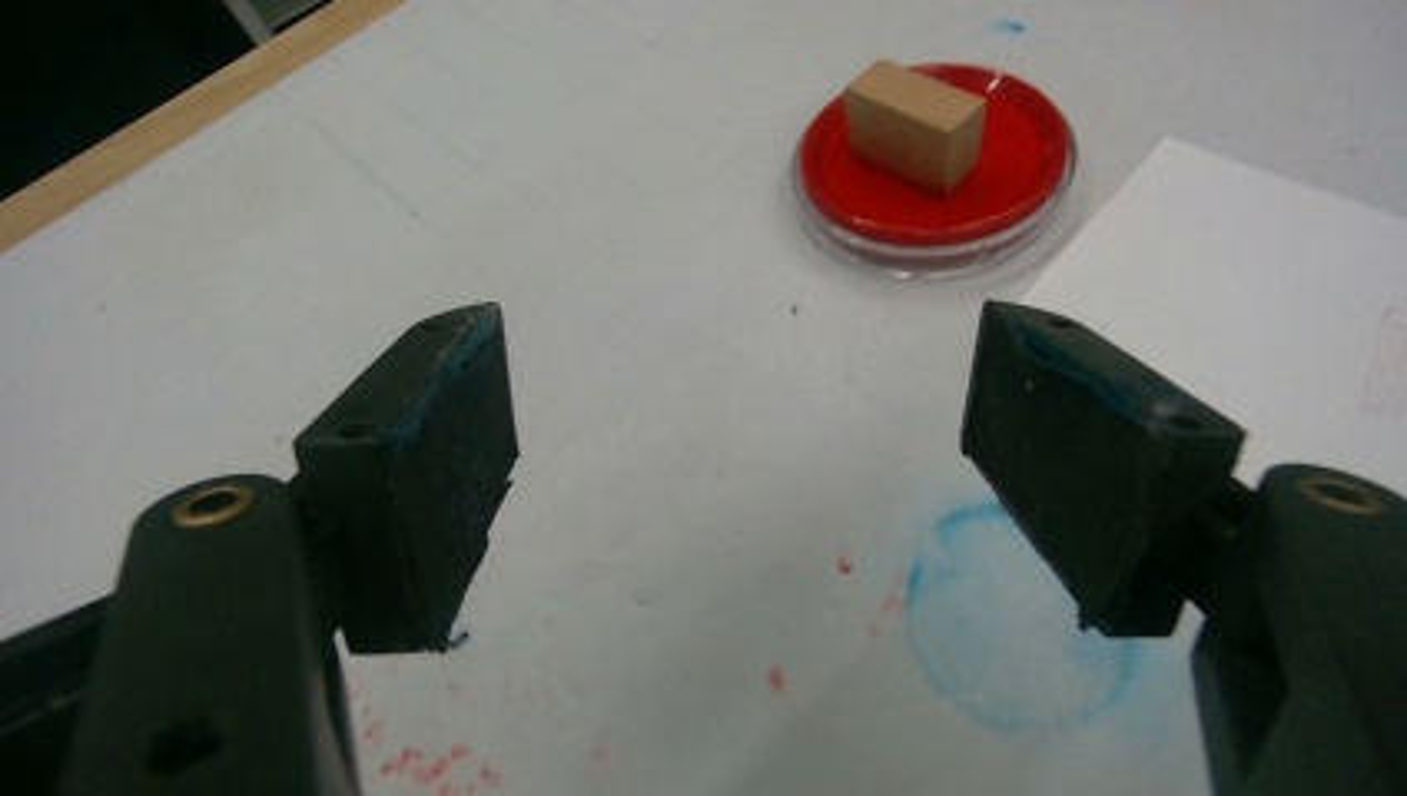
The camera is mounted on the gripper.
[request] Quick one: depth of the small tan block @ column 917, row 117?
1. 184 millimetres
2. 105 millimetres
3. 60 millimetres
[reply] 1
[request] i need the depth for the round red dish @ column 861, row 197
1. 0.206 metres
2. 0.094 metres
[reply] 1
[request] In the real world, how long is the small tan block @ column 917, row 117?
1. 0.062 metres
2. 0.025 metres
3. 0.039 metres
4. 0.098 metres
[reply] 3
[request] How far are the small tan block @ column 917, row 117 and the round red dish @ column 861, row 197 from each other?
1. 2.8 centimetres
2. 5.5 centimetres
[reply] 1
